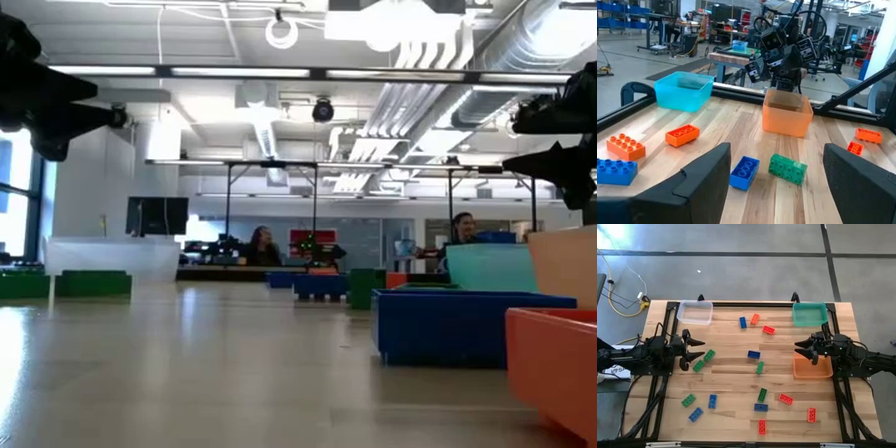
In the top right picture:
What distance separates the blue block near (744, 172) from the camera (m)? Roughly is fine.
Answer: 0.36 m
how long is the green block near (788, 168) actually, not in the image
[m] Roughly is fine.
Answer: 0.06 m
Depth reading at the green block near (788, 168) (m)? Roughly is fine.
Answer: 0.39 m
